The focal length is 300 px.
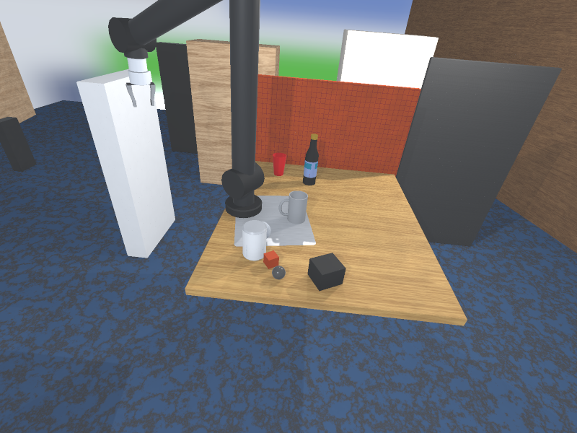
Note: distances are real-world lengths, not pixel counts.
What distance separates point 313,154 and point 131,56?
794 millimetres

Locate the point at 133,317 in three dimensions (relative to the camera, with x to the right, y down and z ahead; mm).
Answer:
(-900, 585, 1739)

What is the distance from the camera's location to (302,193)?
1.125 m

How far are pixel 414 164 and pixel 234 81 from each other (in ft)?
5.540

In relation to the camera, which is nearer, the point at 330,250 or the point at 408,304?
the point at 408,304

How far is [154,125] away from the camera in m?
2.066

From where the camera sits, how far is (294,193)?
1127 mm

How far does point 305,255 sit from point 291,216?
7.69 inches

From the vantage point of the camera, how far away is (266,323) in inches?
69.42

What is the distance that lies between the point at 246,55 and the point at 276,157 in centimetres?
58.1

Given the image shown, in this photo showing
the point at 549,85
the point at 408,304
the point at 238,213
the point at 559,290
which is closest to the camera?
the point at 408,304

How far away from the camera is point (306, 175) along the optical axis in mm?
1377

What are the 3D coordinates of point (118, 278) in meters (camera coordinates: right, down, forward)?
(-1.123, 0.412, 1.976)

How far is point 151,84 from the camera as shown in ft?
4.028

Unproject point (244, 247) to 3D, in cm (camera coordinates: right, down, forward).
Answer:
(-13.4, 9.4, 91.9)

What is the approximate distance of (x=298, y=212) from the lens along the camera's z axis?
1.097 m

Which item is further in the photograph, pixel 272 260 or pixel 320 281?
pixel 272 260

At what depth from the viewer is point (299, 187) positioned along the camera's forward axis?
137.2cm

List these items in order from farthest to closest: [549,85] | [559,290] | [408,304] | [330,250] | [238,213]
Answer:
1. [559,290]
2. [549,85]
3. [238,213]
4. [330,250]
5. [408,304]

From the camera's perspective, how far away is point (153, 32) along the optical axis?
1.019 m

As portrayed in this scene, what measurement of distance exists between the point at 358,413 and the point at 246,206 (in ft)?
3.601

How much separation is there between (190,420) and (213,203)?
6.123 ft
